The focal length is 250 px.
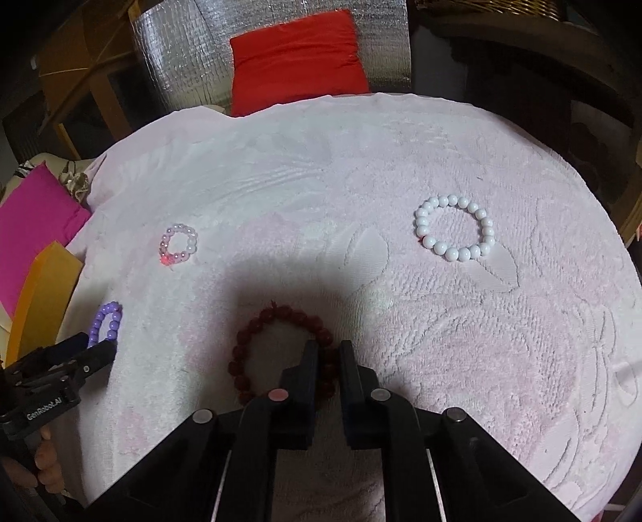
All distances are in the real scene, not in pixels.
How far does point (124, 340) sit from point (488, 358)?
258 millimetres

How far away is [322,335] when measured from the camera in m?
0.128

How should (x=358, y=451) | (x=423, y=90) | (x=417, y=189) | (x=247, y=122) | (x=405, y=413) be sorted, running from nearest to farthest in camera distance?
1. (x=405, y=413)
2. (x=358, y=451)
3. (x=417, y=189)
4. (x=247, y=122)
5. (x=423, y=90)

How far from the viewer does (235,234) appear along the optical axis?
186 mm

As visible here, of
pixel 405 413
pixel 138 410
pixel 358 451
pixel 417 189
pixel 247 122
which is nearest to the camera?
pixel 405 413

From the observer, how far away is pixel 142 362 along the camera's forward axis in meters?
0.136

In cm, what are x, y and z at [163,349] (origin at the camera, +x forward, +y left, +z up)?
(13.9, 11.1, -4.6)

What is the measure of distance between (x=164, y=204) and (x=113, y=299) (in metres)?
0.135

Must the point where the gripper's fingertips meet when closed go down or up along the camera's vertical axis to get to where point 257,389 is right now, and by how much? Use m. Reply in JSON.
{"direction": "down", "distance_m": 0.020}

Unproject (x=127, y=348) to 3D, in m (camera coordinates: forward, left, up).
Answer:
(0.145, 0.157, -0.053)

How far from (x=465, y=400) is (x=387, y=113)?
382 mm

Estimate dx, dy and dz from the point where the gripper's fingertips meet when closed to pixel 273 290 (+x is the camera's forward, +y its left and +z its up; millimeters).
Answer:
(23, 33, 32)

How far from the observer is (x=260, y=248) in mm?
173

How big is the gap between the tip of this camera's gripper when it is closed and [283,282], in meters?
0.052

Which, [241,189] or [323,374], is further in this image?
[241,189]

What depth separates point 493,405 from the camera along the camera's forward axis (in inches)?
3.70

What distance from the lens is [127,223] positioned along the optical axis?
26.0 cm

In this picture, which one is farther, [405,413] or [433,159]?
[433,159]

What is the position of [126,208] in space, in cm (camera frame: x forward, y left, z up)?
(29.6, 32.6, 12.2)

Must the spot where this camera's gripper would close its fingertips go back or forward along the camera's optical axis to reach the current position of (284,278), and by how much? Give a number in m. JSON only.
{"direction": "forward", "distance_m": 0.026}

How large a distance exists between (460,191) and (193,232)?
242mm

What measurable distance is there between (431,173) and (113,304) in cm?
32.3

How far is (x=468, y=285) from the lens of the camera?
137 millimetres

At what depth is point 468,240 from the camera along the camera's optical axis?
158 mm

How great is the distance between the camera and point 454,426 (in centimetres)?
5.7

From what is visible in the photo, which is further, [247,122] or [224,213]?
[247,122]

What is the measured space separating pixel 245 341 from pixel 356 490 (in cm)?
10.0
